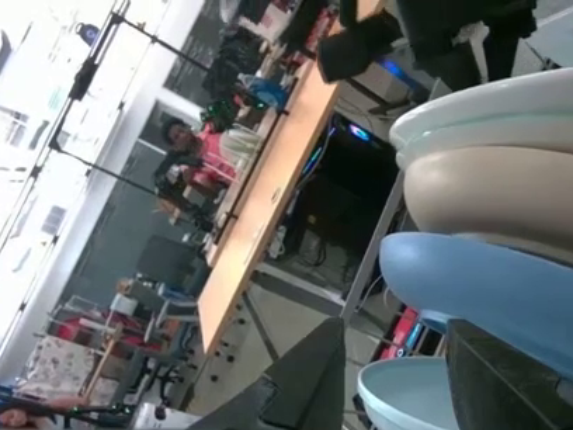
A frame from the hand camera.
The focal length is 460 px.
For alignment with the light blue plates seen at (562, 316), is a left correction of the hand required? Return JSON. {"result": false}
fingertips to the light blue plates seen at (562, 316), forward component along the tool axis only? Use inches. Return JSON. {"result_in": 2.8}
